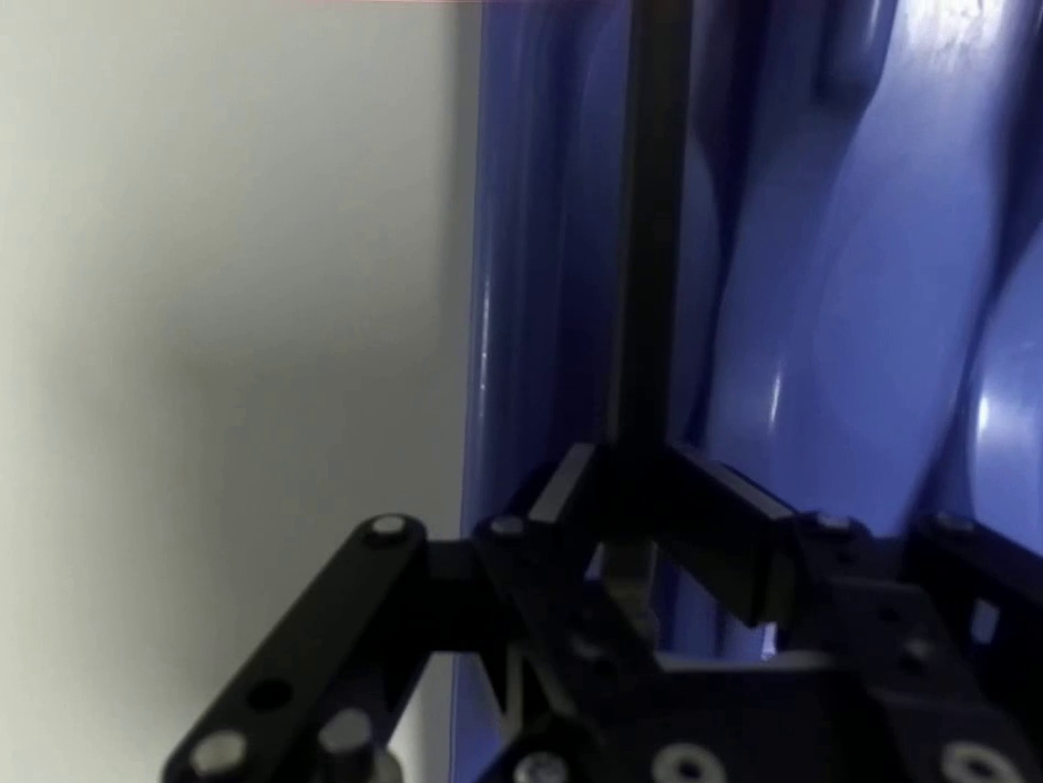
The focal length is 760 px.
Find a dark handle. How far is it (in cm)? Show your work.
Position in the image: (654, 222)
Edges: (622, 221), (679, 225)
Span in pixels = √((679 − 622)² + (225 − 221)²) = 57 px
Physical span ≈ 1.1 cm
Depth = focal length × physical span / span in pixels = 760 × 1.1 / 57 = 14.7 cm
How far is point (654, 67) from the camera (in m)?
0.141
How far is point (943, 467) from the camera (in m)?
0.214
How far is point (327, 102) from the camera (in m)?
0.204
